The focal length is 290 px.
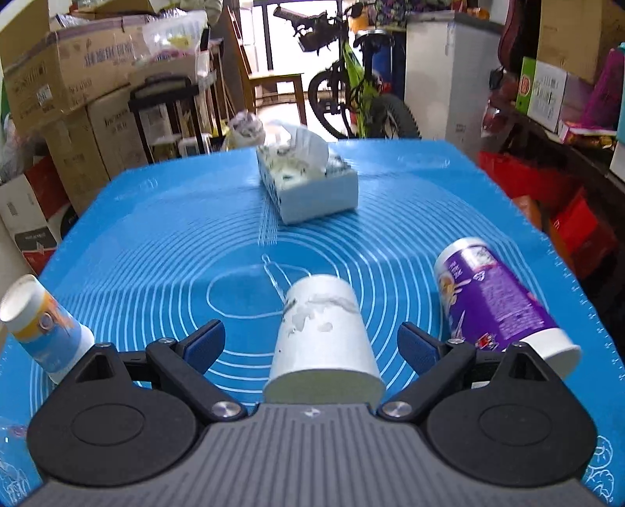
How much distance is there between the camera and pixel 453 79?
3.211 feet

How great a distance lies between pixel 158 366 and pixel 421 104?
167.2 cm

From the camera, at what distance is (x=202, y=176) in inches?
16.69

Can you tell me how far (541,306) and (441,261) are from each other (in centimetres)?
8.9

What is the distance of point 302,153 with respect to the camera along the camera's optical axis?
0.308m

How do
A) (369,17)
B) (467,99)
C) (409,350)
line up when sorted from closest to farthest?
(409,350), (467,99), (369,17)

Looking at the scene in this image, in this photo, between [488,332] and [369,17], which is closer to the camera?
[488,332]

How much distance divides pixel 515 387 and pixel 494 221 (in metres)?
0.309

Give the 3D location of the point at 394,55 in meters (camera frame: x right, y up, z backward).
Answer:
(0.521, 1.290, -1.510)

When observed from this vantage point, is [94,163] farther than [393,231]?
Yes

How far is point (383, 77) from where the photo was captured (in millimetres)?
1706

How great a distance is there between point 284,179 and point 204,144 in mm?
543

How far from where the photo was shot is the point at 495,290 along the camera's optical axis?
0.502 feet

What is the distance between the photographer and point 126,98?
2.005ft

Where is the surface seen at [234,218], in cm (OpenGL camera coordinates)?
(-9.2, 4.3, -33.1)

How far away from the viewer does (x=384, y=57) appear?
1603mm

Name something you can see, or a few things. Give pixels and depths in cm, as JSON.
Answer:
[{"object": "blue mat", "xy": [156, 242], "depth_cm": 30.8}]

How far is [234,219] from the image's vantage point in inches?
12.97
